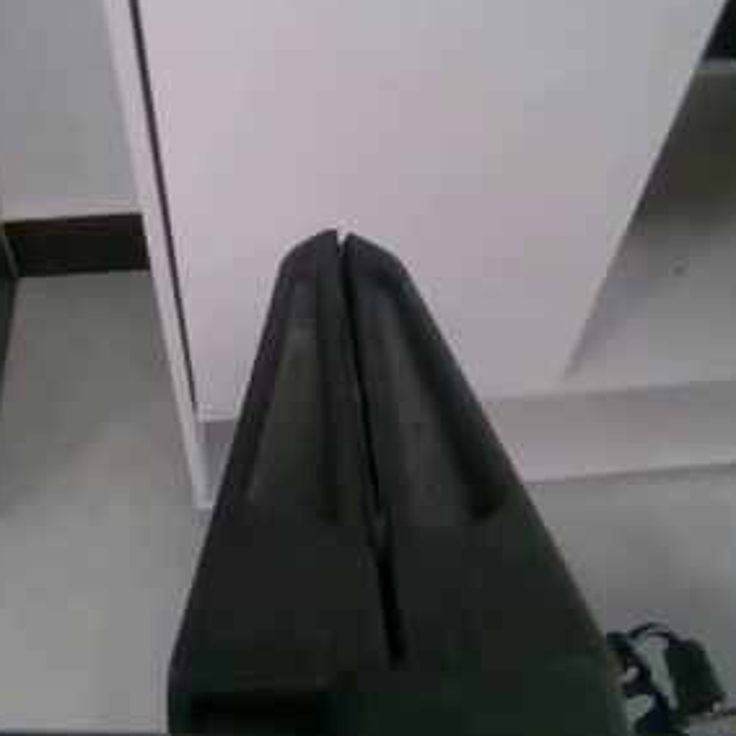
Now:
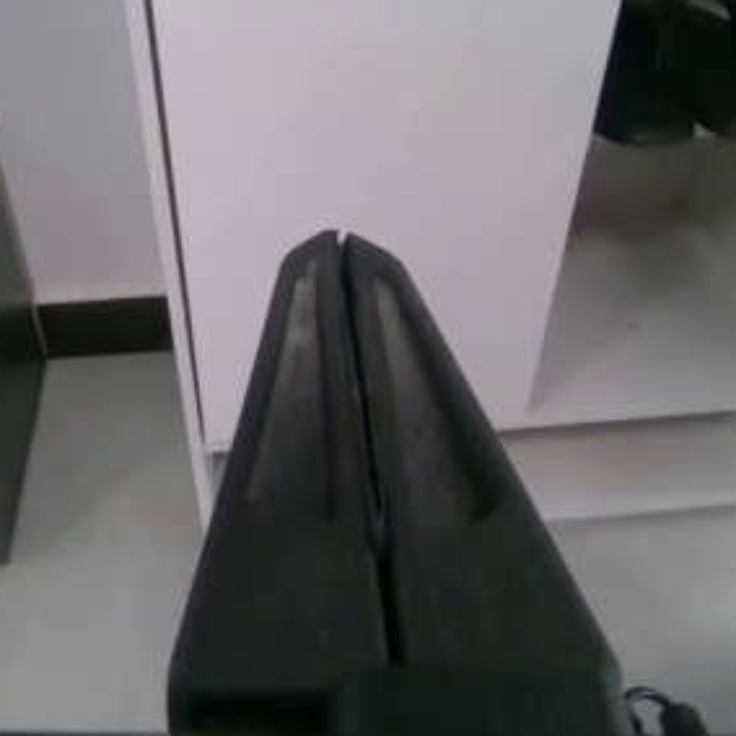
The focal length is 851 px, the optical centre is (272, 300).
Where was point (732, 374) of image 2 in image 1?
out of view
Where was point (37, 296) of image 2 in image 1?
[2, 213]
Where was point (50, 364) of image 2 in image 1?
[21, 284]
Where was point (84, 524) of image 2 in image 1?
[63, 474]
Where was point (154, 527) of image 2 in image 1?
[140, 478]
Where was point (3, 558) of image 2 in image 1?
out of view
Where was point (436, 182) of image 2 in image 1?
[489, 141]
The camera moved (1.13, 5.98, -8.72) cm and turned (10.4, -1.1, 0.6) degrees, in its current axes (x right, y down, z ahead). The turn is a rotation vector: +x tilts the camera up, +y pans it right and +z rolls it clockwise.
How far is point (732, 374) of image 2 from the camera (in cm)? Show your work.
Match in image 1: out of view, so can't triangulate
Estimated depth ≈ 59.6 cm
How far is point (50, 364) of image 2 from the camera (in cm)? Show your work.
Match in image 1: (21, 284)
Lens distortion: small
With the camera's turn undone = (21, 284) rotated by (-10.4, 1.1, -0.6) degrees = (36, 442)
Shift in y = 442 − 364 = 78 px
Pixels from centre = 442 − 300 = 142 px
Depth = (focal length × move down − pixels from centre × move ahead) / shift = (851 × 5.98 − 142 × (-8.72)) / 78 = (5088.98 − (-1238.24)) / 78 = 6327.22 / 78 = 81.1 cm
